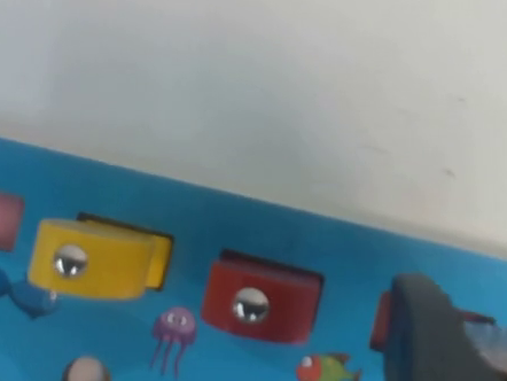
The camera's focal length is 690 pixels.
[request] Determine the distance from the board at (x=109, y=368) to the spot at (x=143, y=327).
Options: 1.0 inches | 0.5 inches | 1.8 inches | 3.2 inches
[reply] 0.5 inches
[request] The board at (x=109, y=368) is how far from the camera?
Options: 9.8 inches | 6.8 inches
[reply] 6.8 inches
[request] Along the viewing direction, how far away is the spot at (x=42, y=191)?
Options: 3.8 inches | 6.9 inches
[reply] 6.9 inches
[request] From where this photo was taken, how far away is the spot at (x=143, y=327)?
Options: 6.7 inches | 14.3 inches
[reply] 6.7 inches
